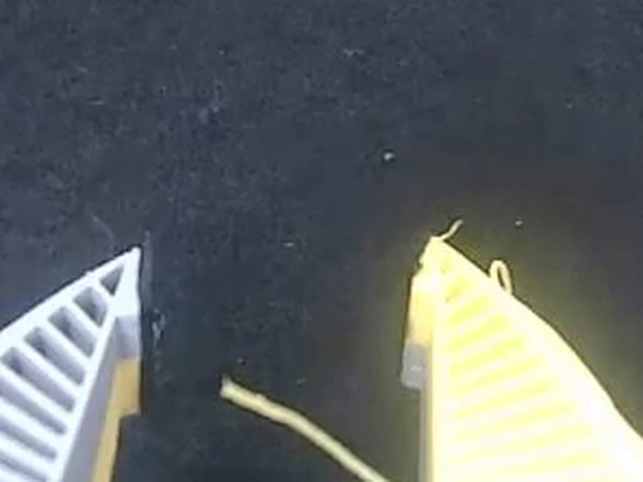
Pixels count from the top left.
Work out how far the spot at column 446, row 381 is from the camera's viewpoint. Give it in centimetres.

Around 11.6 centimetres

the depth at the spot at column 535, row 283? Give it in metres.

Around 0.203 metres

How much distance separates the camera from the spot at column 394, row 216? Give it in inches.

Around 7.9 inches

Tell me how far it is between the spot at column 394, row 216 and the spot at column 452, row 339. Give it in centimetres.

Around 7.8 centimetres

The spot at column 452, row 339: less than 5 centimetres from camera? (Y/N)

N

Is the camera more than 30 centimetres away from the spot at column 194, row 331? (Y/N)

N

